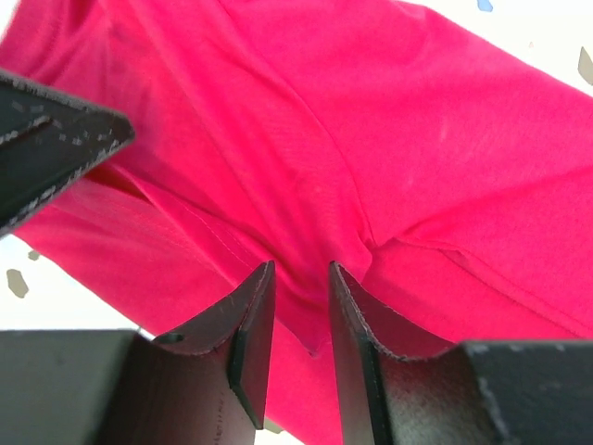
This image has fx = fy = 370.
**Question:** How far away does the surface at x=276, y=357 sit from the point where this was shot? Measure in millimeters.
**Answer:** 198 millimeters

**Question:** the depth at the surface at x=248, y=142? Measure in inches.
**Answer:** 6.9 inches

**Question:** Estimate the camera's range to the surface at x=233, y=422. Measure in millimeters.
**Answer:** 70 millimeters

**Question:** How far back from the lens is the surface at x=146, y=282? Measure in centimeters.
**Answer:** 20.8 centimeters

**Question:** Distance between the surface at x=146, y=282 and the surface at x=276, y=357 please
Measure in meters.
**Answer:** 0.085 meters

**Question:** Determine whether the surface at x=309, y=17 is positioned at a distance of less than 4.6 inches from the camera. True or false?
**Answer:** false

